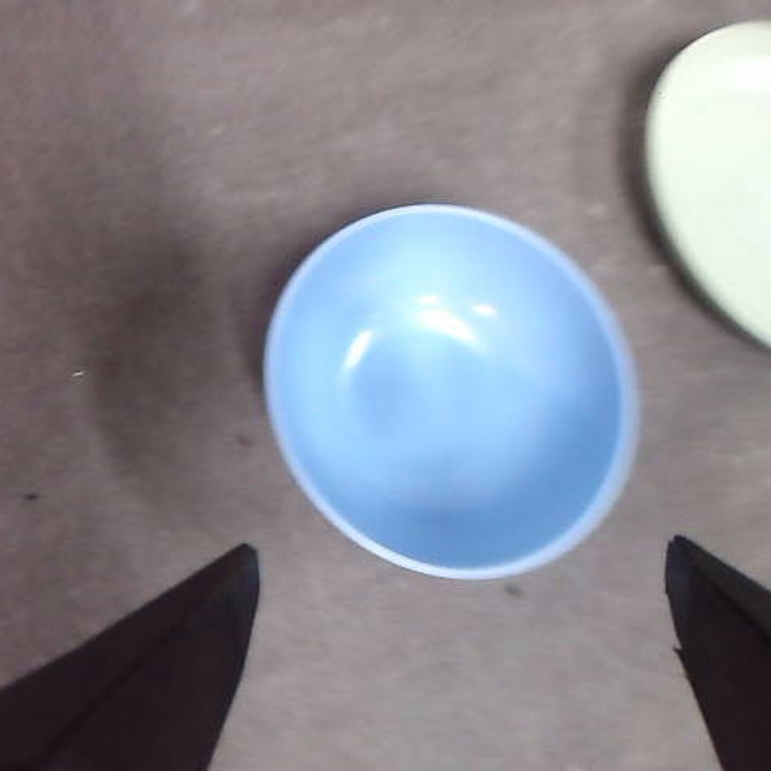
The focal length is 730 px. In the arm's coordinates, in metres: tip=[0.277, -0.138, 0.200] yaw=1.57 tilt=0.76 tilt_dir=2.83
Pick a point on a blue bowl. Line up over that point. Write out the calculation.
Blue bowl: at (450, 389)
Where the gripper would land: (341, 615)
Error right in the image ≈ 0.038 m
Error up in the image ≈ 0.090 m
Image right, in the arm's axes = (cos(yaw), sin(yaw)) = (cos(1.57), sin(1.57)) = (0.001, 1.000)
Image up, in the arm's axes = (-sin(yaw), cos(yaw)) = (-1.000, 0.001)
Move = error right * image right + error up * image up = 0.038 * (0.001, 1.000) + 0.090 * (-1.000, 0.001) = (-0.090, 0.038) m
Target = tip + move = (0.277, -0.138) + (-0.090, 0.038) = (0.187, -0.100) m
Distance to move = sqrt((-0.090)^2 + 0.038^2) = 0.098 m
Already lined up (within 0.02 m)? 0.098 >= 0.02, so no
